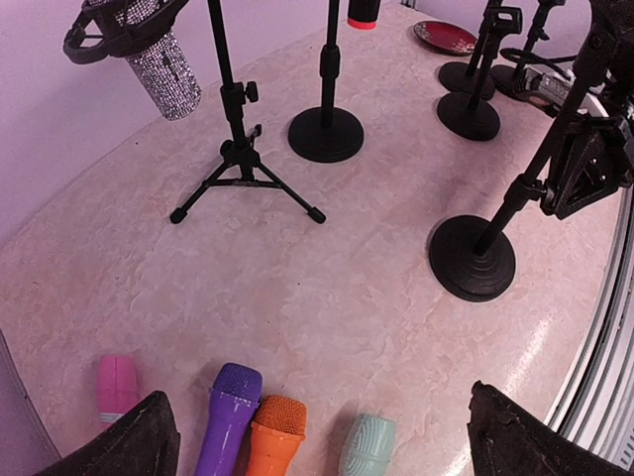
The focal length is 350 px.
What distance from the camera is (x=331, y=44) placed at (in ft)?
1.189

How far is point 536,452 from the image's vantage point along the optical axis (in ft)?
0.187

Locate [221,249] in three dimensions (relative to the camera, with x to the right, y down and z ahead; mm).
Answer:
(-114, 13, 404)

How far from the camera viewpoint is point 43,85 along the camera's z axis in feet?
1.097

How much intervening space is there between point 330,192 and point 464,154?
221mm

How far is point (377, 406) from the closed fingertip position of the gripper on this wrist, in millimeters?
255

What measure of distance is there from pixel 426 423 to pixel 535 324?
178 mm

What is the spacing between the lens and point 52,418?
28.7 cm

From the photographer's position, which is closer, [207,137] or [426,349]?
[426,349]

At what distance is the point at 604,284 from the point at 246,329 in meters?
0.484

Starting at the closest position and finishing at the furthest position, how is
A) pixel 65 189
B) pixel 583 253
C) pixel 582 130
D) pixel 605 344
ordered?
pixel 582 130 → pixel 605 344 → pixel 583 253 → pixel 65 189

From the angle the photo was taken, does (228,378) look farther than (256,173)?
No

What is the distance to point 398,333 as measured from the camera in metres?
0.353

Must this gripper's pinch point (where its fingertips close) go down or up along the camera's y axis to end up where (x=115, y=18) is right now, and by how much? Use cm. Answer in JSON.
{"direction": "up", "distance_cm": 18.0}

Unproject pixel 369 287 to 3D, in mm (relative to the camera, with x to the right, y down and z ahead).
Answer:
(56, 53, 381)

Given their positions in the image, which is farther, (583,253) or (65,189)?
(65,189)

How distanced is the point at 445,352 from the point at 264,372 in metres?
0.189

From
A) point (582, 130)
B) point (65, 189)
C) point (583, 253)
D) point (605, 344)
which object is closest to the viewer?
point (582, 130)

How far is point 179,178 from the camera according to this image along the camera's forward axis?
1.507 feet

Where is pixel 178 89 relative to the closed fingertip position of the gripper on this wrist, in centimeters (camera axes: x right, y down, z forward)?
(-10.6, -16.2, 13.8)

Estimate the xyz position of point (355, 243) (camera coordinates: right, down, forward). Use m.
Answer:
(0.043, 0.006, 0.409)

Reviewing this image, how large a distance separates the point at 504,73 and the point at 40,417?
96.1 cm

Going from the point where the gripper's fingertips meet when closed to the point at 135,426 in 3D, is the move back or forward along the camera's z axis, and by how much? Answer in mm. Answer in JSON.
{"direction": "back", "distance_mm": 22}

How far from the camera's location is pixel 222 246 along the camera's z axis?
15.97 inches

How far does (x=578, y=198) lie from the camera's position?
25.7cm

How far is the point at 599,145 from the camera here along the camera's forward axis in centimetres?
23.1

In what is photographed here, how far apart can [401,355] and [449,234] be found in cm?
15.5
